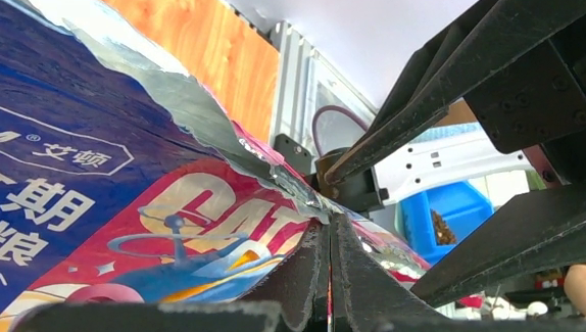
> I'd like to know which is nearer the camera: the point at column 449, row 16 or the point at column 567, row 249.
point at column 567, row 249
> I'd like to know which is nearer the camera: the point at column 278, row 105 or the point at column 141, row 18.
point at column 141, row 18
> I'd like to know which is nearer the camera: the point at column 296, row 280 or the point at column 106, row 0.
point at column 296, row 280
